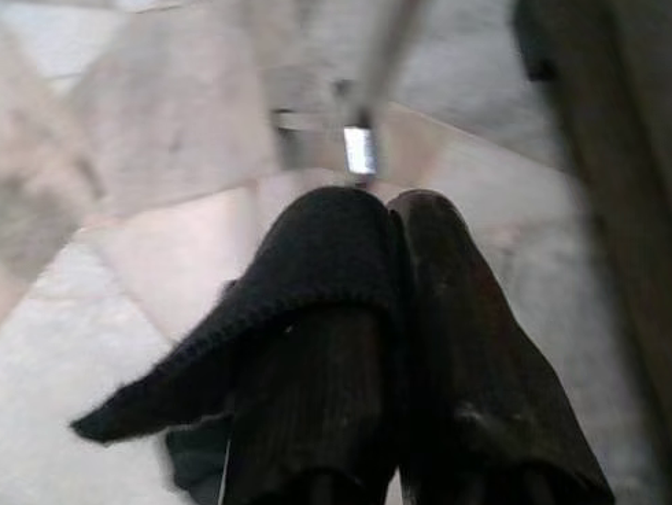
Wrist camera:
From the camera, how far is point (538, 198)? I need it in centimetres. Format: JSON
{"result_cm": 83.9}
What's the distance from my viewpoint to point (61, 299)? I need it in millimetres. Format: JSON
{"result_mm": 675}
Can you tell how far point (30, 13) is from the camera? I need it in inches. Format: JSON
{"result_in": 31.7}
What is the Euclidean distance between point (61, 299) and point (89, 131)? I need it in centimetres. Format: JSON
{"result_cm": 24.2}
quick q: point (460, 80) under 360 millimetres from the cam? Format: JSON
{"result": false}
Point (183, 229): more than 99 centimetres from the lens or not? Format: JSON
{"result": false}
